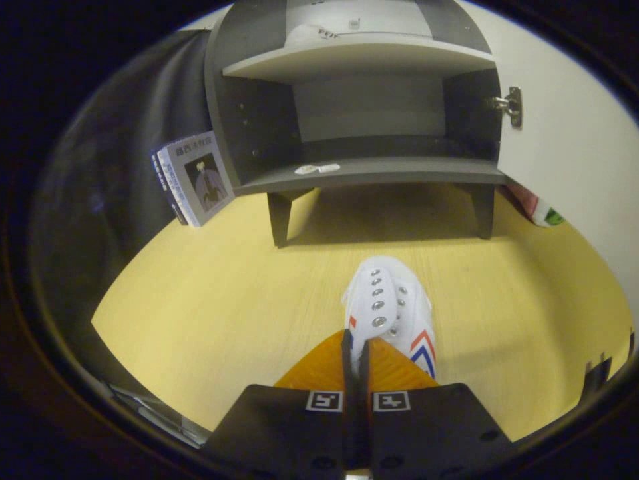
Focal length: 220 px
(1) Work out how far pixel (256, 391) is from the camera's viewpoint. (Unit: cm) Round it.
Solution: Pixel (256, 391) sits about 7 cm away.
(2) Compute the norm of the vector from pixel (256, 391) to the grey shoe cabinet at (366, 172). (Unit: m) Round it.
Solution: Around 0.24 m.
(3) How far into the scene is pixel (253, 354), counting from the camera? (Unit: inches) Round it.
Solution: Roughly 9 in.
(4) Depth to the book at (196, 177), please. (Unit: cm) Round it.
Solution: Looks like 49 cm.
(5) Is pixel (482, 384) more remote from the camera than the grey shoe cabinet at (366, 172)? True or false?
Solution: False.
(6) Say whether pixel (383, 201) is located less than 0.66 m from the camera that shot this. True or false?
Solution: True.
